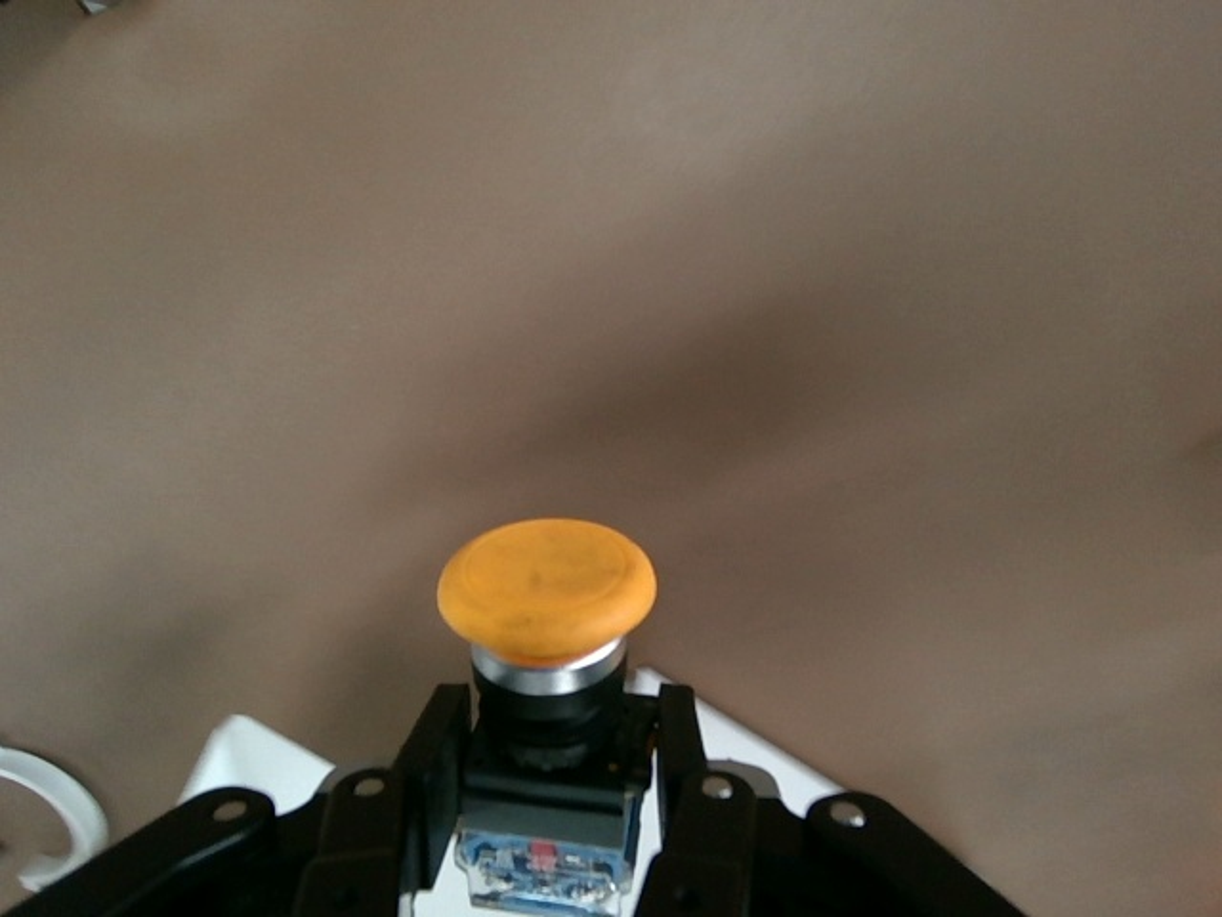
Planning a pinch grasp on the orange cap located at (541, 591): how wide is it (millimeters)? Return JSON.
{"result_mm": 38}
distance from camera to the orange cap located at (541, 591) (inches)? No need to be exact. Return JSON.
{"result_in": 5}
